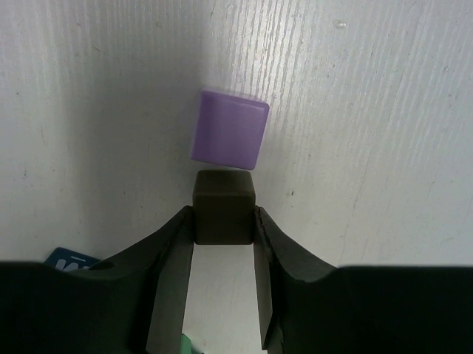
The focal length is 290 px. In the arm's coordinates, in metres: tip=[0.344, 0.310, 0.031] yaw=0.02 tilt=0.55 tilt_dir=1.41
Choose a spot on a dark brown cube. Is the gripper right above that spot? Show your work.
Dark brown cube: at (224, 198)
Going straight down, the gripper lands at: (224, 213)
Offset right in the picture ≈ -0.001 m
Offset up in the picture ≈ 0.014 m
Picture right, in the arm's axes = (cos(yaw), sin(yaw)) = (cos(0.02), sin(0.02)) = (1.000, 0.020)
Picture up, in the arm's axes = (-sin(yaw), cos(yaw)) = (-0.020, 1.000)
Move = offset right × picture right + offset up × picture up = -0.001 × (1.000, 0.020) + 0.014 × (-0.020, 1.000) = (-0.001, 0.014) m
Target = tip + move = (0.344, 0.310) + (-0.001, 0.014) = (0.343, 0.324) m
Distance to move = √((-0.001)² + 0.014²) = 0.014 m
Lined up (within 0.02 m)? 0.014 < 0.02, so yes
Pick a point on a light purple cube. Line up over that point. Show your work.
Light purple cube: at (232, 122)
Going straight down, the gripper lands at: (224, 213)
Offset right in the picture ≈ 0.003 m
Offset up in the picture ≈ 0.049 m
Picture right, in the arm's axes = (cos(yaw), sin(yaw)) = (cos(0.02), sin(0.02)) = (1.000, 0.020)
Picture up, in the arm's axes = (-sin(yaw), cos(yaw)) = (-0.020, 1.000)
Move = offset right × picture right + offset up × picture up = 0.003 × (1.000, 0.020) + 0.049 × (-0.020, 1.000) = (0.002, 0.049) m
Target = tip + move = (0.344, 0.310) + (0.002, 0.049) = (0.346, 0.359) m
Distance to move = √(0.002² + 0.049²) = 0.049 m
Already lined up (within 0.02 m)? 0.049 ≥ 0.02, so no
